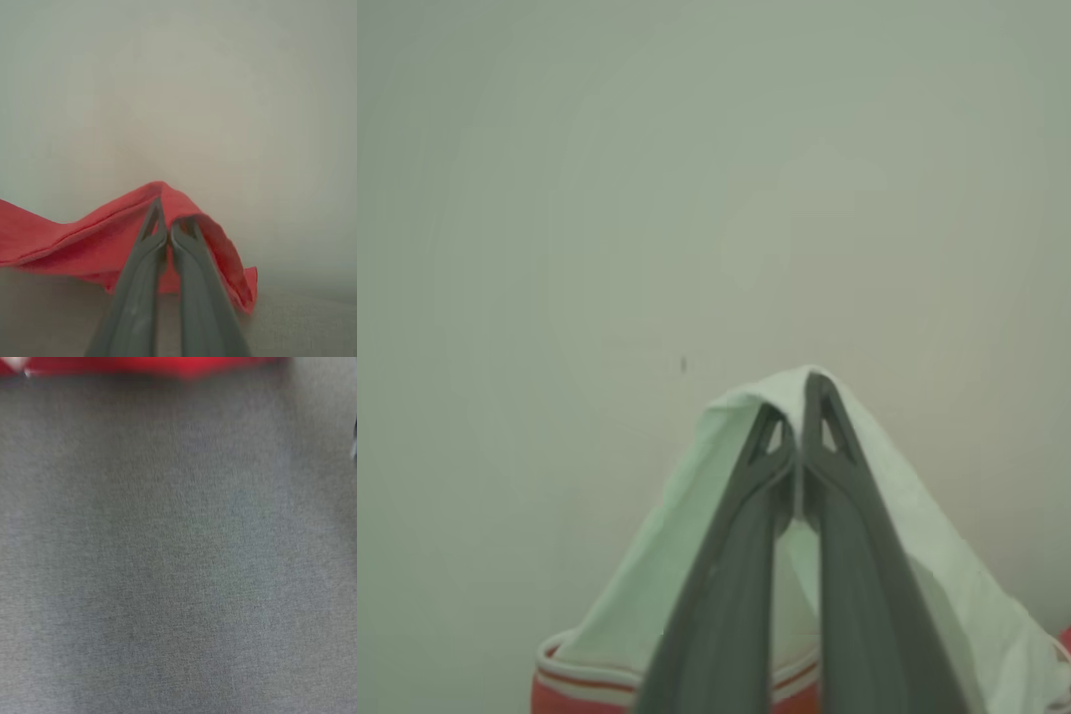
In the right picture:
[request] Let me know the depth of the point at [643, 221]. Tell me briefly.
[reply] Depth: 38.1 centimeters.
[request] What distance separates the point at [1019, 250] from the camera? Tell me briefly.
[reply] About 43.4 centimeters from the camera.
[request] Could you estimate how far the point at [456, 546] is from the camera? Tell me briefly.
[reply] Around 40.1 centimeters.
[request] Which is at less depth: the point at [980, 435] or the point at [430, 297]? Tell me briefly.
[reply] the point at [430, 297]
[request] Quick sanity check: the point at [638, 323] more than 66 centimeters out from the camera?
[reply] No
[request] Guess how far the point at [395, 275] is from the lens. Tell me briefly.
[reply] Depth: 36.6 centimeters.
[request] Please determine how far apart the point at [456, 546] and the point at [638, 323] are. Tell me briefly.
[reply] Close to 22.9 centimeters.
